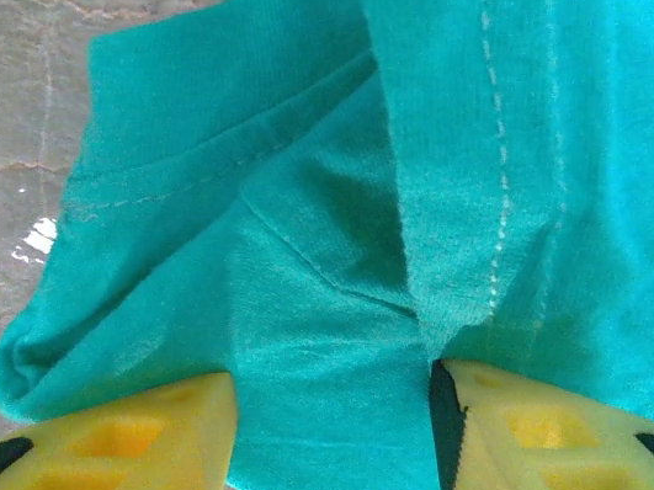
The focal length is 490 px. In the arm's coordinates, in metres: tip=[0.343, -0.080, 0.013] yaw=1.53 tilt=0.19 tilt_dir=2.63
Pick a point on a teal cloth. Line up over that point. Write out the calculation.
Teal cloth: at (440, 143)
Spot straight below the gripper: (328, 382)
Error right in the image: about 0.018 m
Error up in the image: about 0.047 m
Image right, in the arm's axes = (cos(yaw), sin(yaw)) = (cos(1.53), sin(1.53)) = (0.041, 0.999)
Image up, in the arm's axes = (-sin(yaw), cos(yaw)) = (-0.999, 0.041)
Move = error right * image right + error up * image up = 0.018 * (0.041, 0.999) + 0.047 * (-0.999, 0.041) = (-0.046, 0.020) m
New position = tip + move = (0.343, -0.080) + (-0.046, 0.020) = (0.297, -0.060) m
Length of the move = sqrt((-0.046)^2 + 0.020^2) = 0.050 m
Lined up to begin with (within 0.02 m)? 0.050 >= 0.02, so no
